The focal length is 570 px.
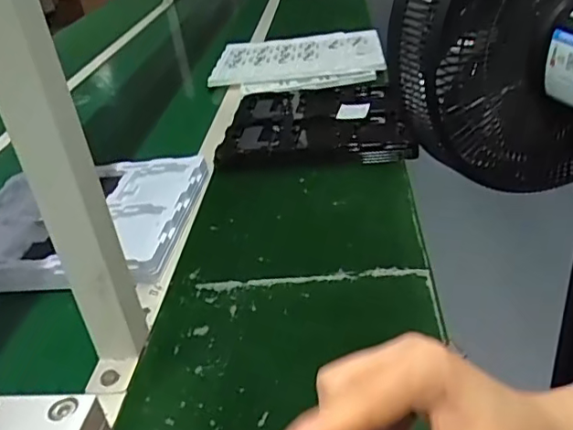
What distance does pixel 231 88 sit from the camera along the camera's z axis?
4.001 ft

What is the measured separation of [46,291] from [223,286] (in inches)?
8.38

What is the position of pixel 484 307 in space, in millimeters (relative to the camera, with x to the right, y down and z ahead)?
(364, 170, 1039)

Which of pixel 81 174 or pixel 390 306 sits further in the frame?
pixel 390 306

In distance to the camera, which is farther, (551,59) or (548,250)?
(548,250)

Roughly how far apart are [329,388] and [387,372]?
2.6cm

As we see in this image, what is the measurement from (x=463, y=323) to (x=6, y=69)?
2.921 ft

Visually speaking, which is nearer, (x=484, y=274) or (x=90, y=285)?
(x=90, y=285)

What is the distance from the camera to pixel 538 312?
1.045 m

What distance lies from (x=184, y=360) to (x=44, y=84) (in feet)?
0.916

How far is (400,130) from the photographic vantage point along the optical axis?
93.8 centimetres

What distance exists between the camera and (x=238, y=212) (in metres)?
0.795

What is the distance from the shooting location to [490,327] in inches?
42.04

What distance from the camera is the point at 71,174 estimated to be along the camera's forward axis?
460 mm

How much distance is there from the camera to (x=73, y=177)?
0.461 meters

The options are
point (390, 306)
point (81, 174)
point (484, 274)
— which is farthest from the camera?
point (484, 274)

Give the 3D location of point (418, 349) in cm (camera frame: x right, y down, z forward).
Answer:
(5.9, 6.0, 25.5)

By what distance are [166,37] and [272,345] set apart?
2154 millimetres

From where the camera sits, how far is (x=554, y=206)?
2.867 ft

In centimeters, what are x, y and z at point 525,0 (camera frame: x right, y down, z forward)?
(25.9, -23.3, 61.3)

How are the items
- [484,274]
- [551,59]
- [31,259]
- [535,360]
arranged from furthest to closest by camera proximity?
[535,360] > [484,274] > [31,259] > [551,59]

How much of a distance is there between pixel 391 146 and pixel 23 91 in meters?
0.566

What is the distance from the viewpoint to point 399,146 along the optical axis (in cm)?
87.1
